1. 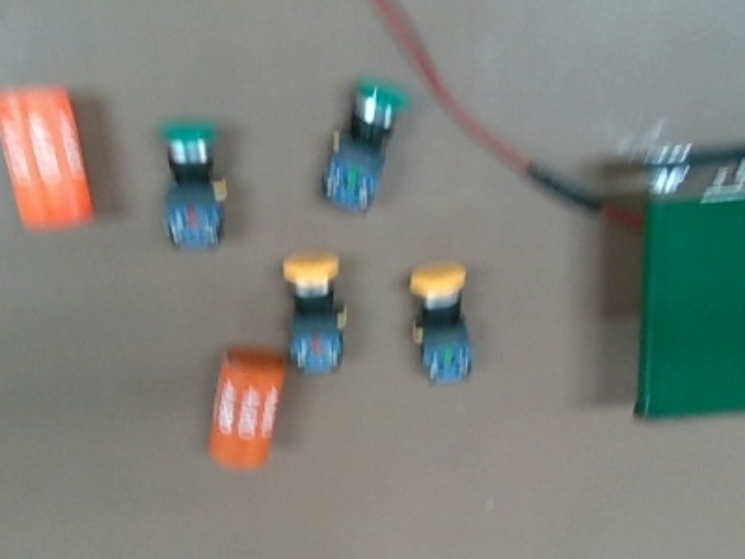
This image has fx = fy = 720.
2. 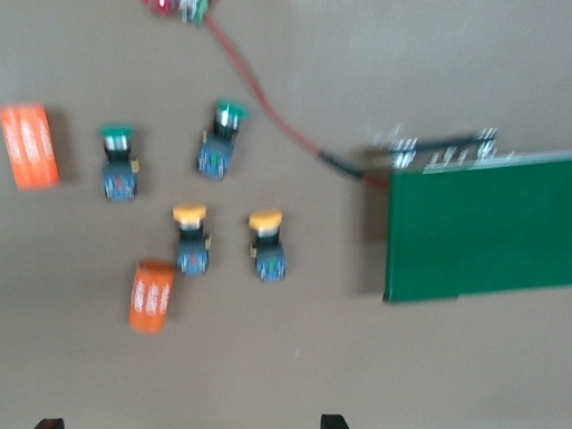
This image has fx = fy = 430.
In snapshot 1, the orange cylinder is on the left.
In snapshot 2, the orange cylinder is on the left.
